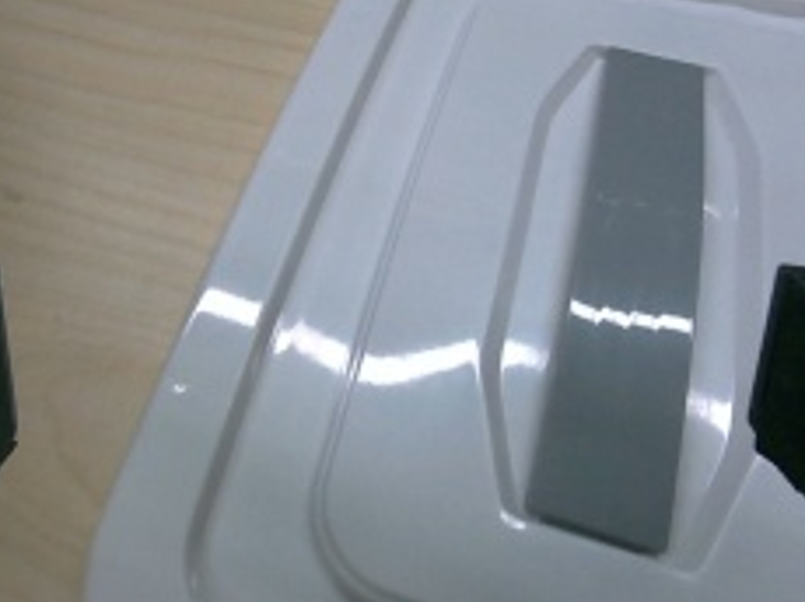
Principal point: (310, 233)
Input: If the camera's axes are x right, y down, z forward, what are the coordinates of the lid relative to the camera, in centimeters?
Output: (0.4, 5.1, 13.5)
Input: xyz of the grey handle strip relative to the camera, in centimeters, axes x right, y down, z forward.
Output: (5.3, 4.5, 13.8)
